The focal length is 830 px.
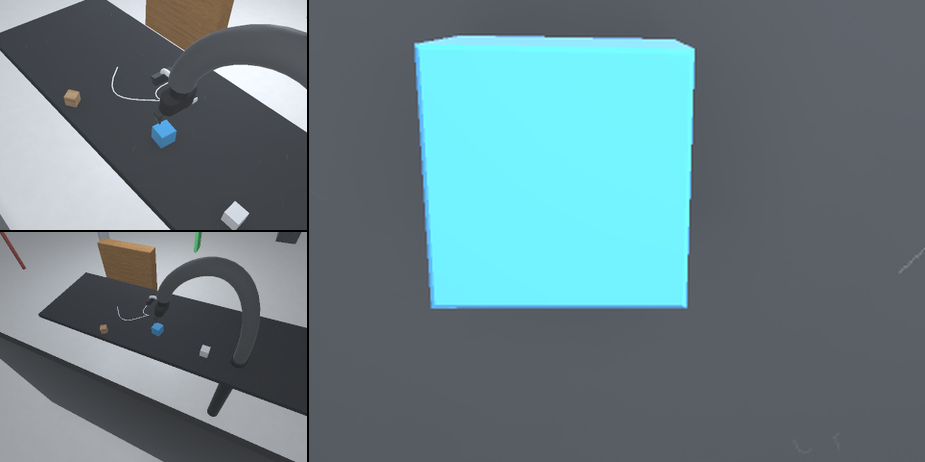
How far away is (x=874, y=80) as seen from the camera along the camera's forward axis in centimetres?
21.0

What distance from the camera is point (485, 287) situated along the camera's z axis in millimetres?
169

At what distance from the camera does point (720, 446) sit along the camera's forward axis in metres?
0.237

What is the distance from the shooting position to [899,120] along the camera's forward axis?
213mm

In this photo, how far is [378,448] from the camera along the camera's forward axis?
0.236 meters
